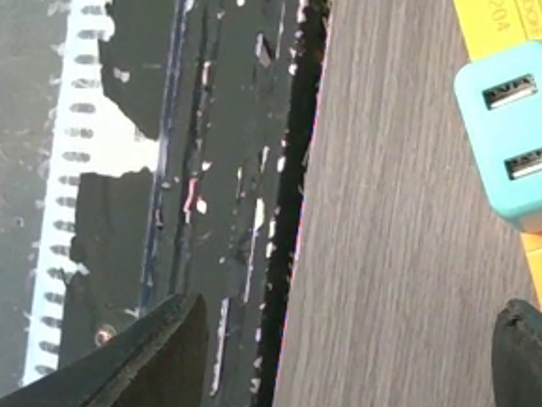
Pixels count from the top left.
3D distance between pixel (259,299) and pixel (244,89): 3in
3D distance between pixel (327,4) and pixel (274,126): 2in
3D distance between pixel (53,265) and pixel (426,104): 8in
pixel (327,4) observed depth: 12in
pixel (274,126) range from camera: 13in
